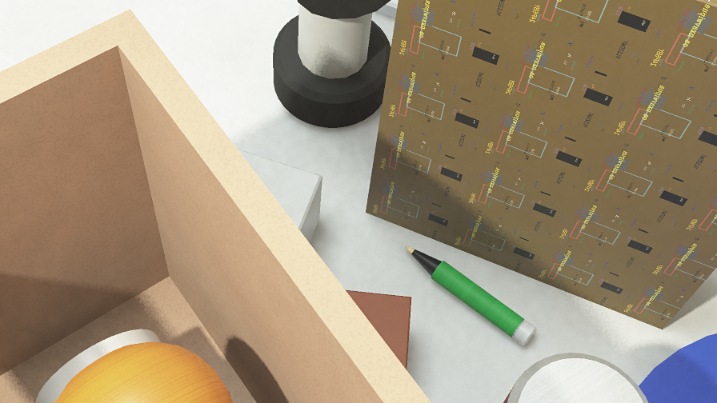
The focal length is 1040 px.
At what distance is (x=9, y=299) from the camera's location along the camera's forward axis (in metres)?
0.50

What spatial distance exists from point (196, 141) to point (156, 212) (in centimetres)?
14.6

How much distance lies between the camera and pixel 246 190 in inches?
14.89

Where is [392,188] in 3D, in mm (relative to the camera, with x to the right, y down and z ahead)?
(19, -7, 590)

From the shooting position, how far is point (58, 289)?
20.76 inches

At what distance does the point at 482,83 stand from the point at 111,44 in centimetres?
17.0

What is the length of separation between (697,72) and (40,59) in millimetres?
260

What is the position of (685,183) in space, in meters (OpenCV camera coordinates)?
(0.151, -0.008, 0.481)

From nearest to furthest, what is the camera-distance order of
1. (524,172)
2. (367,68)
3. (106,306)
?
(524,172) → (106,306) → (367,68)

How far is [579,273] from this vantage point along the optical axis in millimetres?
586

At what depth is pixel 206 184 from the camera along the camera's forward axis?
39.9cm

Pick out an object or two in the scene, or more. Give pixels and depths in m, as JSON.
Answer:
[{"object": "marker", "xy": [475, 297], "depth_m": 0.592}]

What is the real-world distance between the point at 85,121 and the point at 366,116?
0.25 meters

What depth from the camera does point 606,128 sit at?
470 mm

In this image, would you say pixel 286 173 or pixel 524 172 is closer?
pixel 524 172

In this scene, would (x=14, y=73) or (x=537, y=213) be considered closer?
(x=14, y=73)

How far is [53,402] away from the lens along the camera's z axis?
498 mm

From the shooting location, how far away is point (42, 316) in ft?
1.77
